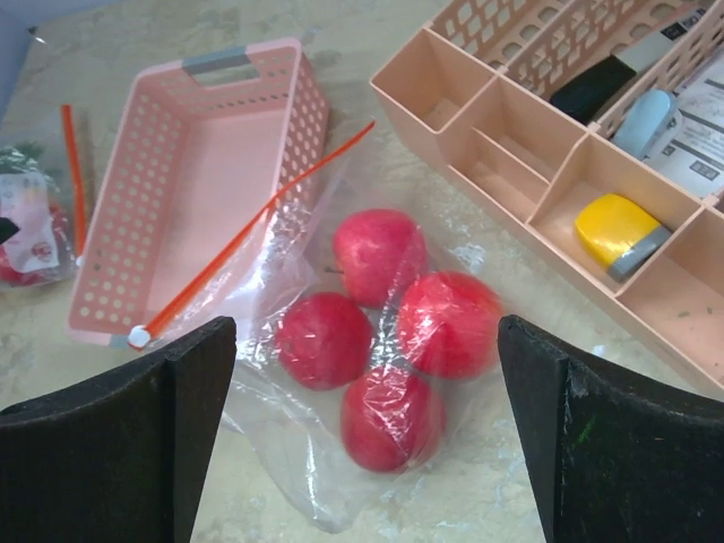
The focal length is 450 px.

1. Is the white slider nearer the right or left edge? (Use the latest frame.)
left
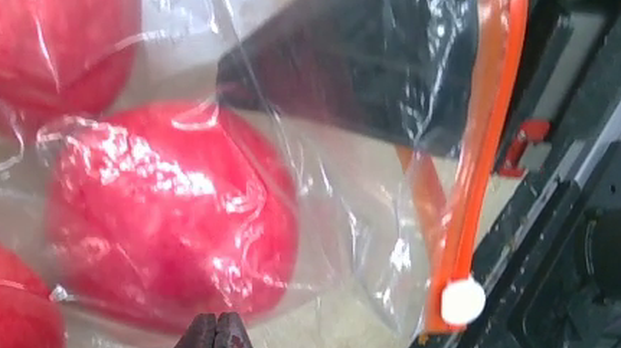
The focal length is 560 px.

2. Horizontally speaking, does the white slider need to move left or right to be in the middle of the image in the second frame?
left
